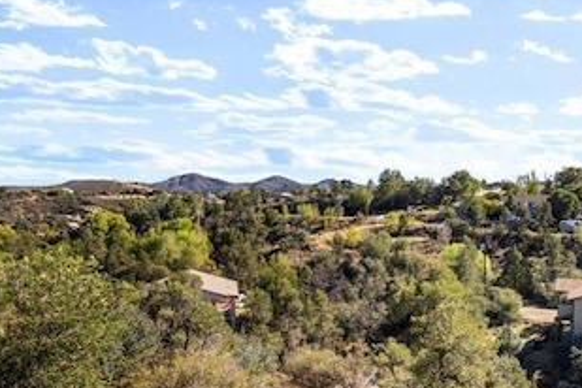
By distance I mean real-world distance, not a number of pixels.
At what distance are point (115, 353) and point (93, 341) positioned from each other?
204 cm

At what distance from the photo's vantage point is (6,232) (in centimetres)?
5816

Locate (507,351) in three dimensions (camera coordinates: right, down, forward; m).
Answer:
(13.91, 10.18, 34.57)

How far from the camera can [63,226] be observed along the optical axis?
7685 cm

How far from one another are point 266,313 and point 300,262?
2422 centimetres

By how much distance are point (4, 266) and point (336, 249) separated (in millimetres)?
51809

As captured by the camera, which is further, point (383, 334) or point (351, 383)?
point (383, 334)

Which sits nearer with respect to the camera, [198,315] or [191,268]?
[198,315]

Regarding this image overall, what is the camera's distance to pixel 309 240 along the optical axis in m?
73.5

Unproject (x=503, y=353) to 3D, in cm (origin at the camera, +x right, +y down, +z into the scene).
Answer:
(1368, 1031, 3464)

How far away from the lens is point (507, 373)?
2231 centimetres

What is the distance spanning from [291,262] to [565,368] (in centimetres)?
3373

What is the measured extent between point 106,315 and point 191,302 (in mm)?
10691

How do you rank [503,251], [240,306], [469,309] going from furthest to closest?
[503,251]
[240,306]
[469,309]

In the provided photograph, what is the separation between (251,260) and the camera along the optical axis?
51.9 metres

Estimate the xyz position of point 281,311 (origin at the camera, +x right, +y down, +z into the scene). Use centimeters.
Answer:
(-42, 786, 3845)

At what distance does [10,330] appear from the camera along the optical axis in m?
13.3

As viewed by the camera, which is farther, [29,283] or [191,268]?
[191,268]

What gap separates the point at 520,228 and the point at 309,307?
44.0 meters

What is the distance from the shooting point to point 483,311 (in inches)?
1638

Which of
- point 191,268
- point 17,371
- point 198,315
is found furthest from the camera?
point 191,268

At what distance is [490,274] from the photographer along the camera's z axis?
56198mm

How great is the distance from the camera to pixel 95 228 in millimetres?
65003
